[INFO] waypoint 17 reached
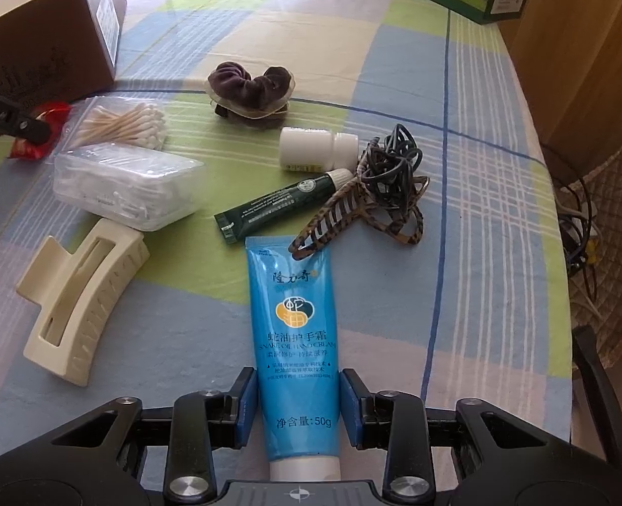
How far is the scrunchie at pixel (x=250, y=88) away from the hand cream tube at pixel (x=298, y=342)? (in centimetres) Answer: 17.5cm
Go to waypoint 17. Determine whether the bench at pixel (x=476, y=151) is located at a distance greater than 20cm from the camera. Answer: yep
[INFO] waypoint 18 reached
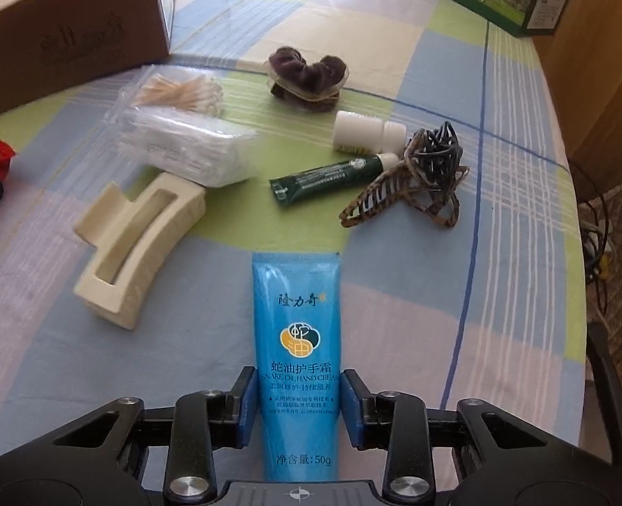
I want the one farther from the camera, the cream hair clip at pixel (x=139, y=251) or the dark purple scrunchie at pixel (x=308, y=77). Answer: the dark purple scrunchie
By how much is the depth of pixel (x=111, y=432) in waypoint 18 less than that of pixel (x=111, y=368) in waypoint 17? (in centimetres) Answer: 10.0cm
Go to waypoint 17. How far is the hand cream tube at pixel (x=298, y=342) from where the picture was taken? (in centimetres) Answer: 14.3cm
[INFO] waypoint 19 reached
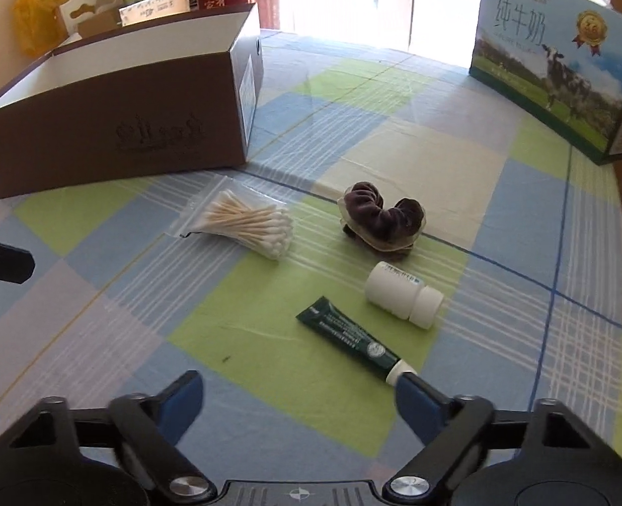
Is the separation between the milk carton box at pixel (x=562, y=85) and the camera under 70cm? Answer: yep
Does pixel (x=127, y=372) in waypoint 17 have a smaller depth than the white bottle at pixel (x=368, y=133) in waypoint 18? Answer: yep
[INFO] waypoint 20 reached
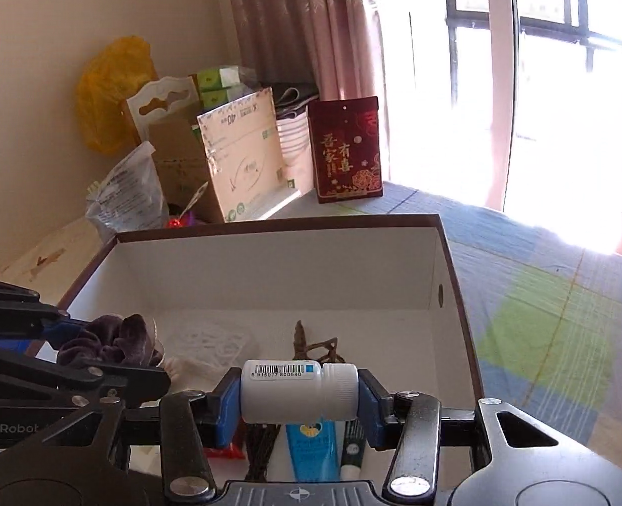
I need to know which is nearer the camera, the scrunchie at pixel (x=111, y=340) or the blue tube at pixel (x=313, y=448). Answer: the scrunchie
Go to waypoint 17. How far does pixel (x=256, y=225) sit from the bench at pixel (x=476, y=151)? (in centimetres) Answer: 17.5cm
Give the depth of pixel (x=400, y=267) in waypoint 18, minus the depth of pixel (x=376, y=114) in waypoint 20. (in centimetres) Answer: -30.8cm
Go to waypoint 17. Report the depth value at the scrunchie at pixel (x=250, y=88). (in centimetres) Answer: 23.4cm
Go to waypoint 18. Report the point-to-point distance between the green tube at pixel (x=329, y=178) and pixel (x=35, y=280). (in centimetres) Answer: 19.8cm
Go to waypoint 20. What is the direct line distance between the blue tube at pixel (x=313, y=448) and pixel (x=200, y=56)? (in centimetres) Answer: 194.2cm
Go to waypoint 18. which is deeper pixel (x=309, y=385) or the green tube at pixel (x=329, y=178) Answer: the green tube at pixel (x=329, y=178)
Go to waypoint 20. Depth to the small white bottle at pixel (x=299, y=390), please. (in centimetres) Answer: 12.4cm
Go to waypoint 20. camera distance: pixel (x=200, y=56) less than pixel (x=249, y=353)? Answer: nope
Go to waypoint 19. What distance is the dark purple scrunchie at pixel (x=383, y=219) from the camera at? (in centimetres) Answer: 25.2cm
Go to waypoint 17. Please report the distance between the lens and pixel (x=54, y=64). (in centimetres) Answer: 24.8cm
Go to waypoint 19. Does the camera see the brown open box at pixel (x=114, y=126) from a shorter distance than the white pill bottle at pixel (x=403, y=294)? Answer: nope
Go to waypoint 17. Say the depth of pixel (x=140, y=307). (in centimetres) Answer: 18.6cm
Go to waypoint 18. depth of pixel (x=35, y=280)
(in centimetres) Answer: 19.2cm
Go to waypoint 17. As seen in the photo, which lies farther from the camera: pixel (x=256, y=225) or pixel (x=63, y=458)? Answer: pixel (x=256, y=225)
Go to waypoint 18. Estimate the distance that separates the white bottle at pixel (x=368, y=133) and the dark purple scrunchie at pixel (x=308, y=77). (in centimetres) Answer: 6.4cm
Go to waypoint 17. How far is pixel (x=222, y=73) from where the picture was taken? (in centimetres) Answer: 23.6cm
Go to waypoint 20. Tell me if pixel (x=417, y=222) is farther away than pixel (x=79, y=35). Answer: nope
